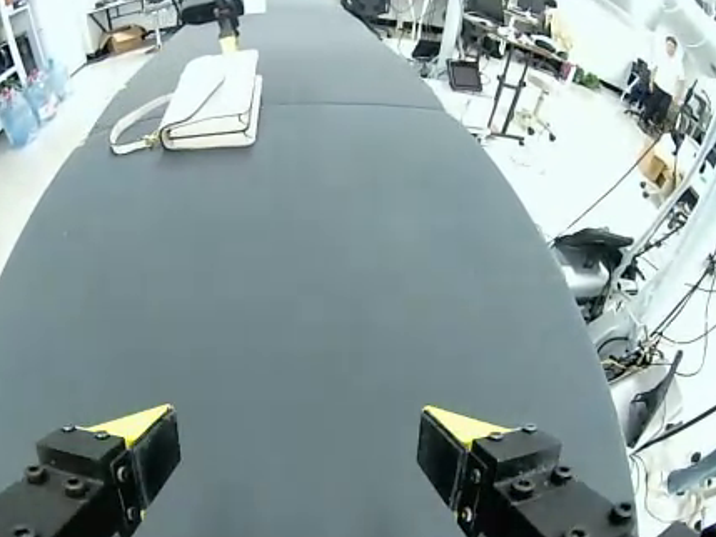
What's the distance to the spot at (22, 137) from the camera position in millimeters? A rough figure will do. 1721 mm
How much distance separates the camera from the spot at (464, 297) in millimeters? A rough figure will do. 339 mm
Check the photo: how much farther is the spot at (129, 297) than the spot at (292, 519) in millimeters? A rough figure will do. 89 mm
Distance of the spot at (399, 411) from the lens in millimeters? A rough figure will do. 259 mm
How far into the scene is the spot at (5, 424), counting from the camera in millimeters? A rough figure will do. 172 mm
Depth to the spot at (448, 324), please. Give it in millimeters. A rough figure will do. 316 mm
